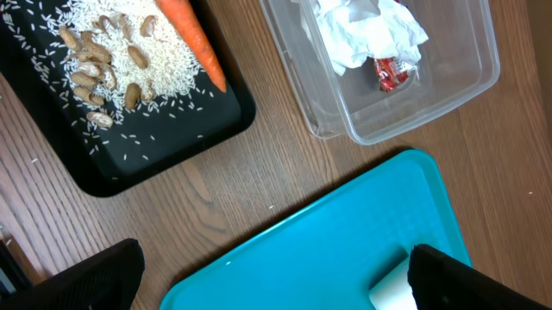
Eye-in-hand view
**Quick one: the spot at <68, 114> or the spot at <530, 285>, which is farther out from the camera? Format: JSON**
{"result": "spot at <530, 285>"}

**Is the spot at <403, 245> or the spot at <202, 216> the nearer one? Format: JSON**
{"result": "spot at <202, 216>"}

**Which is the more distant of the spot at <475, 159> and the spot at <370, 13>? Format: JSON**
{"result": "spot at <475, 159>"}

**From where this photo was taken, how far away is the spot at <219, 17>, in cm? Format: JSON**
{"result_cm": 31.3}

